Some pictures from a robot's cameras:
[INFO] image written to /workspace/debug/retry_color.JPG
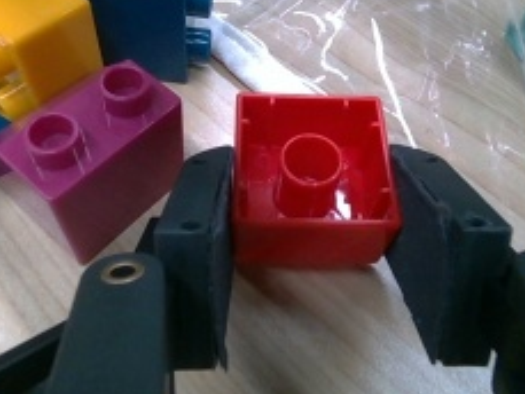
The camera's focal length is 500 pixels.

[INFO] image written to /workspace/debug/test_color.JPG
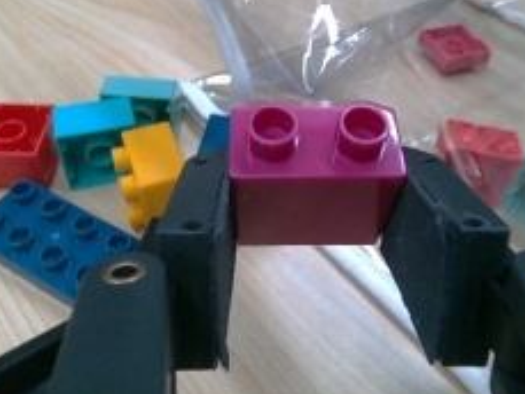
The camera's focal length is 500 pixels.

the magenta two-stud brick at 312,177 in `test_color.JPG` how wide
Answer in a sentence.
The physical width of the magenta two-stud brick at 312,177 in `test_color.JPG` comes out to 1.2 in.
